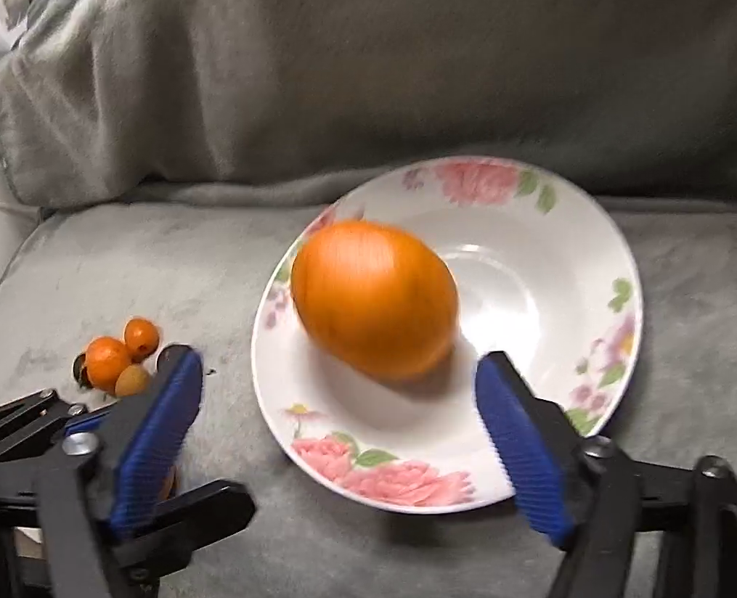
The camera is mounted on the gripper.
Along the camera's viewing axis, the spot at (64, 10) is 217mm out.
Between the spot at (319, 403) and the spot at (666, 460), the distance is 156mm.
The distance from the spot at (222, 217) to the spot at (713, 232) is 331mm.
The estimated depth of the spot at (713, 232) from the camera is 187mm.
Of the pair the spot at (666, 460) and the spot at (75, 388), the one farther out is the spot at (75, 388).
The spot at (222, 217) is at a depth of 326mm.
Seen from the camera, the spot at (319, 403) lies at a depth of 199mm.
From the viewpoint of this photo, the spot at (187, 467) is 217mm away.
